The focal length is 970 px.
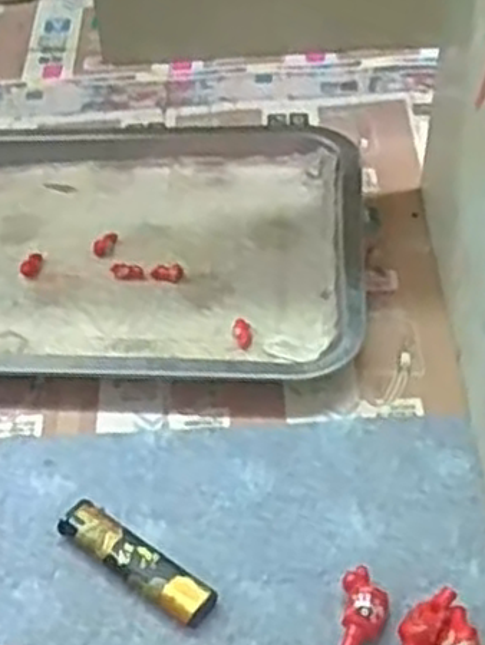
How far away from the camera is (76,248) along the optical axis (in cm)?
58.0

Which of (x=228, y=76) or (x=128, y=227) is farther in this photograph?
(x=228, y=76)

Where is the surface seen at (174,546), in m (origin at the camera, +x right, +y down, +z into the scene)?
(-0.031, 0.102, 0.432)

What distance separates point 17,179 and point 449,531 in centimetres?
35.9

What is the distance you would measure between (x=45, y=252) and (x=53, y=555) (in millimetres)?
209

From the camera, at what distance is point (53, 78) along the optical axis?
71.8cm

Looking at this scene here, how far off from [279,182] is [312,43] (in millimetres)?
171

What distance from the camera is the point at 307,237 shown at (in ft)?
1.88

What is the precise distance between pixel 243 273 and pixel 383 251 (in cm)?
8.2

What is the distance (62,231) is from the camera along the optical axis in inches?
23.24

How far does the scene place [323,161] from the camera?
0.61 m

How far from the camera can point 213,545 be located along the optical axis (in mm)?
435

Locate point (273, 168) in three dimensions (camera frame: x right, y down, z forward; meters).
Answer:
(0.018, -0.095, 0.618)

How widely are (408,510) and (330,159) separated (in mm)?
249

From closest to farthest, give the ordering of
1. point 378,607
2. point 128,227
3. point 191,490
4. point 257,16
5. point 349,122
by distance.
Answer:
point 378,607, point 191,490, point 128,227, point 349,122, point 257,16

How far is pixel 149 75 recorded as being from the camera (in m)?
0.71

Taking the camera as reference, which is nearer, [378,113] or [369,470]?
[369,470]

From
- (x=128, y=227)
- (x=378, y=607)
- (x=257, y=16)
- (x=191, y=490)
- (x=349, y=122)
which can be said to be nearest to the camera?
(x=378, y=607)

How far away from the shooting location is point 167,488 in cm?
45.7

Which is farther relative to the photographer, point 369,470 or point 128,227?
point 128,227

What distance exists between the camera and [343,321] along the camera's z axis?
50.5 centimetres

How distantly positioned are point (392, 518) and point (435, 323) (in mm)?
128

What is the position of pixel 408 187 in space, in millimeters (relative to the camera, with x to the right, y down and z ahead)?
(101, -82, 615)
